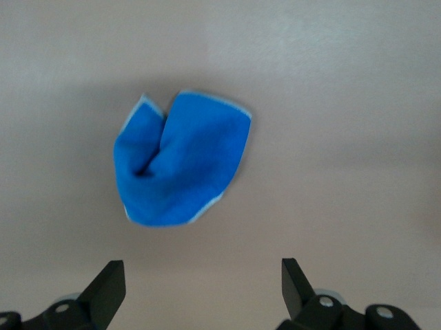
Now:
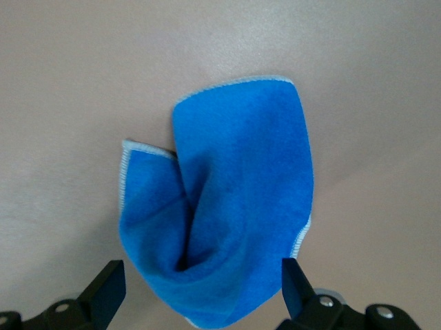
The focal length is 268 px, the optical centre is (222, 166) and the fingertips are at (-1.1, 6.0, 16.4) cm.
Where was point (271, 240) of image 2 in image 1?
[194, 193]
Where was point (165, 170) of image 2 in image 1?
[156, 124]
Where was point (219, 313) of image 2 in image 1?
[144, 209]
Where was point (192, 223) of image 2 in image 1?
[153, 159]
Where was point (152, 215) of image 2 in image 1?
[136, 143]
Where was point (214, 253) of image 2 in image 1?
[153, 177]
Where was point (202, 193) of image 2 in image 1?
[167, 146]
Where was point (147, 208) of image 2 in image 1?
[135, 138]
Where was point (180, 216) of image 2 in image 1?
[149, 152]
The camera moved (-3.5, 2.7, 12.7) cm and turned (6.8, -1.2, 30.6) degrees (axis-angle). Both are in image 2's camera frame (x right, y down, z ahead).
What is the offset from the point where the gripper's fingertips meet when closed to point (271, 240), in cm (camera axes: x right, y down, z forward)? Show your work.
Match in image 1: (194, 193)
Lens distortion: small
With the camera's turn undone = (194, 193) rotated by (-6.8, 1.2, -30.6) degrees = (225, 233)
Parallax in x = 225 − 271 = -46 px
Pixels from centre = 225 − 222 = 3 px
Depth = (focal length × move right − pixels from centre × move ahead) ÷ parallax = (268 × (-3.5) − 3 × 12.7) ÷ (-46) = (-938 − 38.1) ÷ (-46) = -976.1 ÷ (-46) = 21.2 cm
Right of the camera = (x − centre x) × depth ÷ focal length = (271 − 222) × 21.2 ÷ 268 = 3.9 cm
Down from the camera = (y − centre y) × depth ÷ focal length = (240 − 166) × 21.2 ÷ 268 = 5.9 cm
Offset = (right, down, depth) − fingertips = (3.9, 5.9, 21.2) − (-1.1, 6.0, 16.4) = (5.0, -0.1, 4.8) cm
Is that point where the fingertips would close? no
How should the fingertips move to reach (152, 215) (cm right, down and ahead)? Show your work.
Match in image 1: (136, 143)
Lens distortion: small
With the camera's turn undone = (136, 143) rotated by (-6.8, 1.2, -30.6) degrees = (150, 219)
Parallax in y = 219 − 215 = 4 px, too small to triangulate
Depth by eye ≈ 18.5 cm
Right of the camera = (x − centre x) × depth ÷ focal length = (152 − 222) × 18.5 ÷ 268 = -4.8 cm
Down from the camera = (y − centre y) × depth ÷ focal length = (215 − 166) × 18.5 ÷ 268 = 3.4 cm
Offset = (right, down, depth) − fingertips = (-4.8, 3.4, 18.5) − (-1.1, 6.0, 16.4) = (-3.7, -2.6, 2.1) cm
Is that point where the fingertips would close? no
